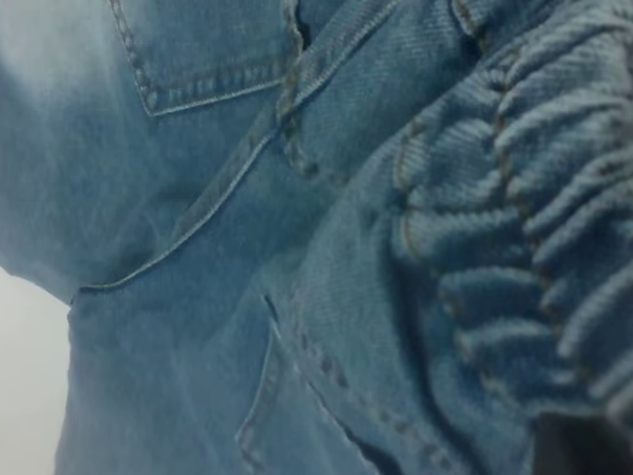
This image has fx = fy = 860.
the spot at x=26, y=450 vs the spot at x=40, y=95 closest: the spot at x=40, y=95
the spot at x=6, y=7 camera depth: 40.1 centimetres
the spot at x=36, y=292 z-depth: 49.9 centimetres
camera range to the spot at x=7, y=242: 45.4 centimetres
distance between the spot at x=23, y=198 and the spot at x=6, y=7: 9.1 centimetres
proximity winner the spot at x=23, y=198 vs the spot at x=43, y=406: the spot at x=23, y=198
the spot at x=7, y=242 / the spot at x=26, y=450 distance: 16.9 centimetres
Distance (the spot at x=36, y=292, the spot at x=43, y=406): 7.2 centimetres
